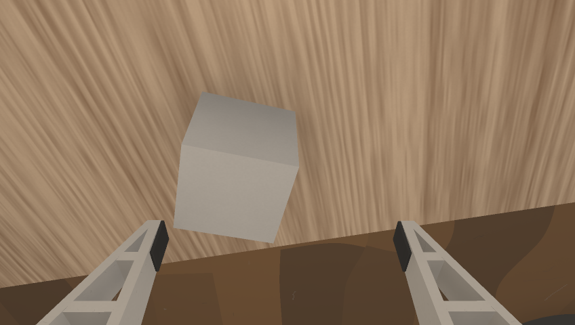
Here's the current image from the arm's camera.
- Assess if the point at x=546, y=187 is at a larger distance from the camera than the block at x=236, y=168.
- Yes.
- Assess if the point at x=479, y=212 is at a larger distance from the camera than the point at x=220, y=103.
- Yes.
- Assess if the point at x=566, y=110 is at a larger distance from the camera than the point at x=220, y=246.
- No.
- Assess if the point at x=462, y=118 is at a larger distance from the camera than the point at x=32, y=269.
- No.
- How far is the block at x=236, y=168 located from the point at x=220, y=246?
- 9.3 centimeters.
- How far are the point at x=479, y=212 and the point at x=32, y=269 from each other?
- 25.1 centimeters.
- The point at x=462, y=118 to the point at x=546, y=187, how far?
- 6.6 centimeters.
